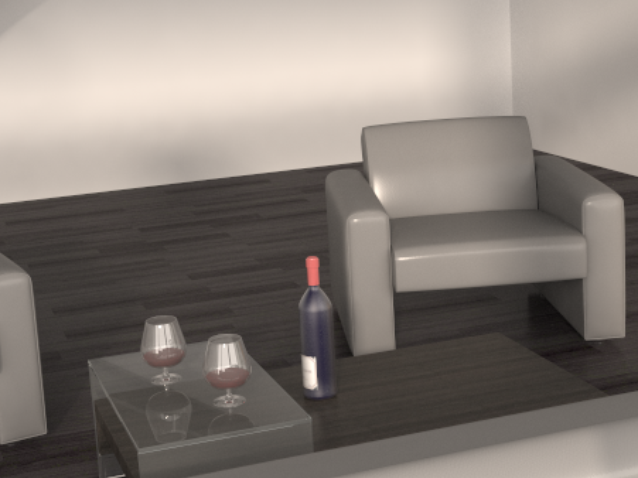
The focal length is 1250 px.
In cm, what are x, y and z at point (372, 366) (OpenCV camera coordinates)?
(15, 35, 348)

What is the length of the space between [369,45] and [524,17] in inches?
41.2

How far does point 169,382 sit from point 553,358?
5.21 ft

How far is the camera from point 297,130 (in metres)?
8.06

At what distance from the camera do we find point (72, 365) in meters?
4.44

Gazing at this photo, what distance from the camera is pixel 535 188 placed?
4.77m

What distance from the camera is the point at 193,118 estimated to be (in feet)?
25.6

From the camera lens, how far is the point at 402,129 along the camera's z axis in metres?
4.79

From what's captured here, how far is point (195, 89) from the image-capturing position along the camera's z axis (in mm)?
7786

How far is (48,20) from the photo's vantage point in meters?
7.40

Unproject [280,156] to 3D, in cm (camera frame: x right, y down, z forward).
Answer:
(-25, -53, 806)

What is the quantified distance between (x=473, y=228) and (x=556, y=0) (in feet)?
12.8

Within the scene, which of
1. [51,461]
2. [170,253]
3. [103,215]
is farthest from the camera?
[103,215]

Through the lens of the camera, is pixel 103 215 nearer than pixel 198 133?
Yes

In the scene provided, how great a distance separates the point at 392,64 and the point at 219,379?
5.52m

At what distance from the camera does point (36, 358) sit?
3665mm

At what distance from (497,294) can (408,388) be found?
178 cm

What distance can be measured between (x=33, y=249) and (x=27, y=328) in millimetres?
2705

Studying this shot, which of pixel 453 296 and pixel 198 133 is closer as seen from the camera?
pixel 453 296

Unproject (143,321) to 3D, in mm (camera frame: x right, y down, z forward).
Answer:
(-687, 322, 4919)

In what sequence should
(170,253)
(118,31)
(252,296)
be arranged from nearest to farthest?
(252,296) < (170,253) < (118,31)

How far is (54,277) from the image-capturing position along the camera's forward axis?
568 centimetres
